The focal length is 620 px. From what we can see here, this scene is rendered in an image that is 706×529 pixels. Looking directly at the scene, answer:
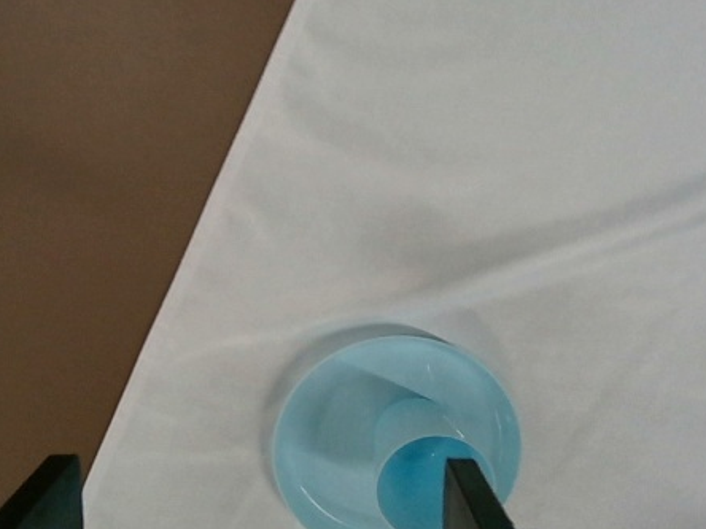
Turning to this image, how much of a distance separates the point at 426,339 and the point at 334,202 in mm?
120

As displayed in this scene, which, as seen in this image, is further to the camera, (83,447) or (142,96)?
(83,447)

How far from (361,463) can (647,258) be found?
26.0cm

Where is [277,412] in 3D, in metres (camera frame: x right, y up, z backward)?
(-0.058, -0.113, -0.469)

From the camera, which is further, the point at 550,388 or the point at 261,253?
the point at 550,388

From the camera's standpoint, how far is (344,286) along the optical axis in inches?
17.81

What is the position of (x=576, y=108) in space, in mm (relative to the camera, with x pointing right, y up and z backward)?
(153, 108, -437)

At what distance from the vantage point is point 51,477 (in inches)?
5.16

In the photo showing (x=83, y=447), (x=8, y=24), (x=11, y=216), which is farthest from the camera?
(x=83, y=447)

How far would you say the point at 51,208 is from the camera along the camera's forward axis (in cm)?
42.7

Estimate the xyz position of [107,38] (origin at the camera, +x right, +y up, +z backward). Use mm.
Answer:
(-169, 155, -407)

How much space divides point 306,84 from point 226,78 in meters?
0.055

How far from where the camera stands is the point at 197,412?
1.524ft

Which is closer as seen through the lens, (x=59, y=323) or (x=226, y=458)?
(x=59, y=323)

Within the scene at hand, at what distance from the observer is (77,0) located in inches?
15.76

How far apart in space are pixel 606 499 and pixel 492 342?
164mm

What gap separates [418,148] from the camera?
436 mm

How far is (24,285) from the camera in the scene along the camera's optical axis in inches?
17.18

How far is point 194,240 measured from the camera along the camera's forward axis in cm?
43.9

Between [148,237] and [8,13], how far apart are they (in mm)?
179

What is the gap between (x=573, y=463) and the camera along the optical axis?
49.4 cm

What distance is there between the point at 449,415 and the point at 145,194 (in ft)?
0.909

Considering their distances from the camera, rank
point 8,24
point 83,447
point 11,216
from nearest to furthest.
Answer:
point 8,24, point 11,216, point 83,447
